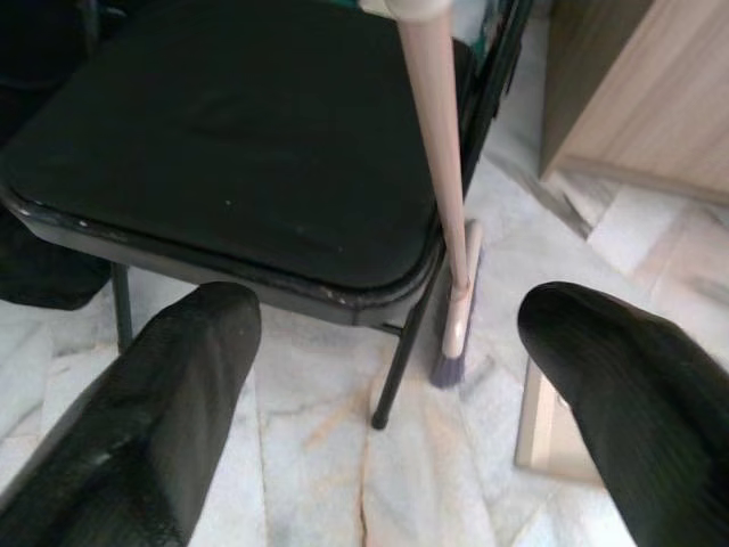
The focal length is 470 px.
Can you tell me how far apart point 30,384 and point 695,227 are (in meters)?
1.247

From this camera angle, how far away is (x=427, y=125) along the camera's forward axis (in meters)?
0.212

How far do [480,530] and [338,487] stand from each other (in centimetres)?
21.3

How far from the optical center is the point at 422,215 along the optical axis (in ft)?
1.291

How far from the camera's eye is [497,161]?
974 millimetres

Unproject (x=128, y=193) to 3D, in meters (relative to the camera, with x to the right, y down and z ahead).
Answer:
(-0.197, -0.069, 0.372)

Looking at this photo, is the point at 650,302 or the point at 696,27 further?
the point at 650,302

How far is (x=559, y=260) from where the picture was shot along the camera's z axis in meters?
0.881

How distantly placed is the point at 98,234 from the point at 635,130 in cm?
84.5

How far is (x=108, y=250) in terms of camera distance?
36.9 cm

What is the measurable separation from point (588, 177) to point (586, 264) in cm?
21.5

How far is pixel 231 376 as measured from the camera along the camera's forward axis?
3.34 inches

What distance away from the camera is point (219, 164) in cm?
39.4

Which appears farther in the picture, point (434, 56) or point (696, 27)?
point (696, 27)

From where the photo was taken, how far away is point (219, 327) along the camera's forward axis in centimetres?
7.7

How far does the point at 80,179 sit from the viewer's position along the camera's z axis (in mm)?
375

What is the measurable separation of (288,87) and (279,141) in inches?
3.04

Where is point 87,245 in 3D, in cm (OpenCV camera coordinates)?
(-23.1, -2.6, 37.3)

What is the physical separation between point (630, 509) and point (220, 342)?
6.9cm

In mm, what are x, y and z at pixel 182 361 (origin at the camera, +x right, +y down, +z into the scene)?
(-27, 12, 65)

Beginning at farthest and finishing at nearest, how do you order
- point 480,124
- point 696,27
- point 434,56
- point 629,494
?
1. point 696,27
2. point 480,124
3. point 434,56
4. point 629,494

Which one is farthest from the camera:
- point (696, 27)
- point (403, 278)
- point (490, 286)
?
point (490, 286)

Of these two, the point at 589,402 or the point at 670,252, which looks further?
the point at 670,252
